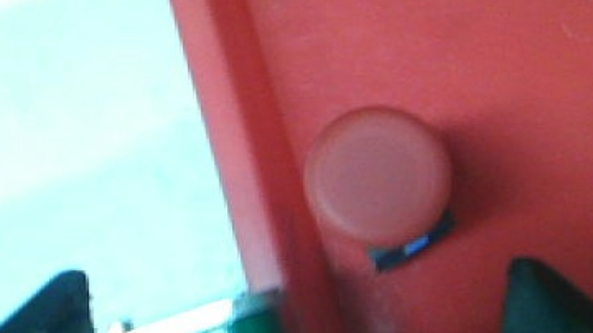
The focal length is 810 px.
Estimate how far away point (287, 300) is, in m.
0.248
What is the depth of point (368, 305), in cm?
27.3
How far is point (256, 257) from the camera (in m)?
0.254
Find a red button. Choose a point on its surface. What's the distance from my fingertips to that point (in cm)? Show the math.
Where the fingertips would meet: at (315, 329), depth ≈ 11.7 cm
Red button: at (378, 165), depth ≈ 20.7 cm
Forward = object depth - fingertip depth = 20.7 - 11.7 = 9.0 cm
Right of the fingertips ≈ 1.8 cm
Down from the fingertips ≈ -1.7 cm
Total distance = √(forward² + right² + down²) = √(9.0² + 1.8² + (-1.7)²) = 9.3 cm
